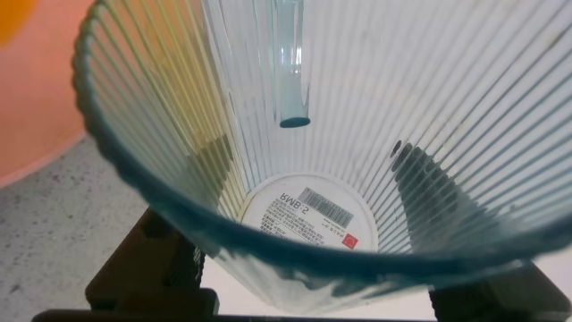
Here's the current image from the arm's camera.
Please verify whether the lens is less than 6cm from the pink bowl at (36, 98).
Nope
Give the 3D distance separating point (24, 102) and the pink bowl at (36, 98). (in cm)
It comes to 0.3cm.
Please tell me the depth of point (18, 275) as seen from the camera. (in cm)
It's roughly 17.8cm from the lens.
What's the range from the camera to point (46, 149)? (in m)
Looks like 0.087m.
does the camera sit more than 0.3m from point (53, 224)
Nope
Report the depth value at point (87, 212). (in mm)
Close to 221mm.
